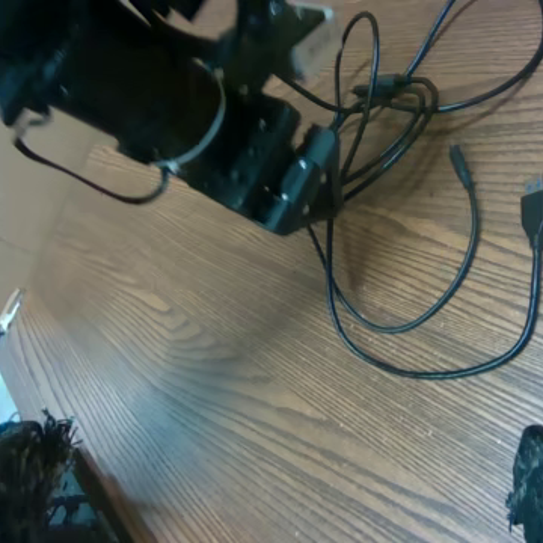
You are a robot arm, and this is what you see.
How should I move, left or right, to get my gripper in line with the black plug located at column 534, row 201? right
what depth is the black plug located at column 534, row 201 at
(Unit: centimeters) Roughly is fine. 31 centimetres
